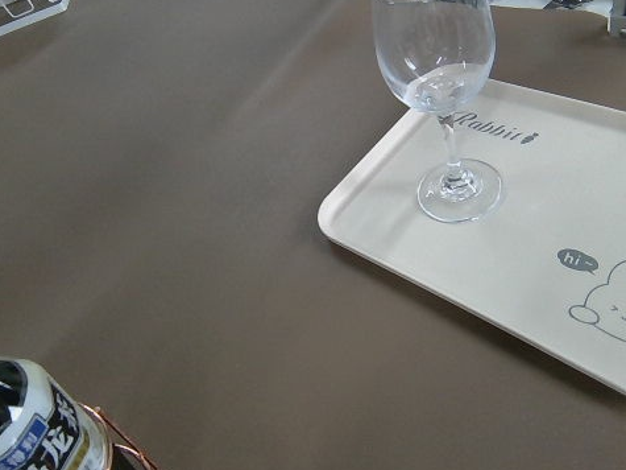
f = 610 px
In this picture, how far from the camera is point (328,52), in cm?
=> roughly 69.7 cm
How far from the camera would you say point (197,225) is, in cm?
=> roughly 57.9 cm
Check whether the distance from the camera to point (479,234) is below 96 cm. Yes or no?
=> yes
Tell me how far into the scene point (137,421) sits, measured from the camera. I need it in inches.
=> roughly 18.2 in
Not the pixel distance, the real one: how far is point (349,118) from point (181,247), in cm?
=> roughly 21.0 cm
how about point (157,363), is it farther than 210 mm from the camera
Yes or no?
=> yes
